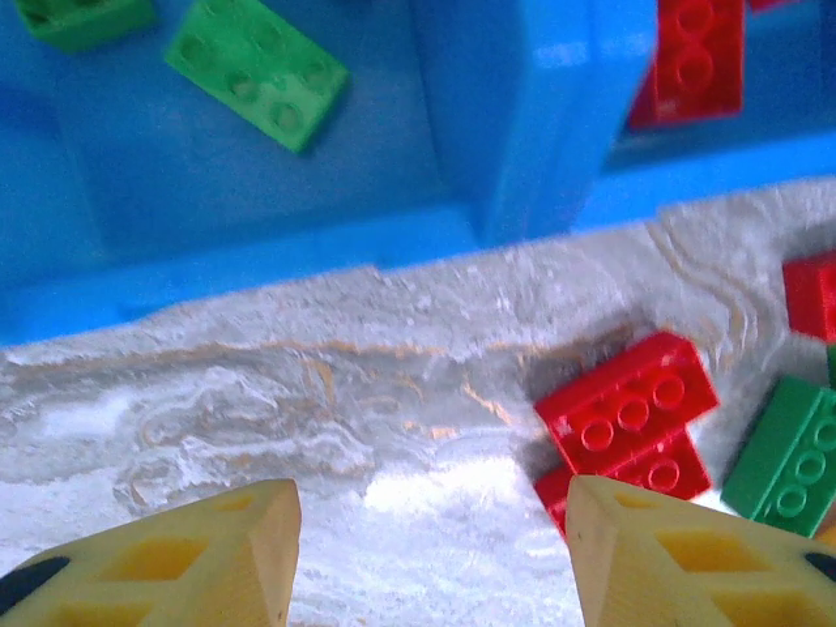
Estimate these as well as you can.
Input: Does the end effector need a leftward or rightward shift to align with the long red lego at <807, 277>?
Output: right
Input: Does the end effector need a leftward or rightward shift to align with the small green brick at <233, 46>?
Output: left
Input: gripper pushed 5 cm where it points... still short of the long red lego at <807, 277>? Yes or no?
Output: yes
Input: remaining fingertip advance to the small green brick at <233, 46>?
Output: 0.107 m
